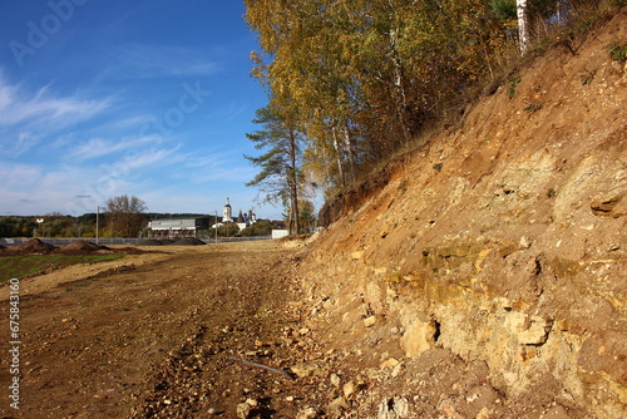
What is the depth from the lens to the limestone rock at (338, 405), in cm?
382.0
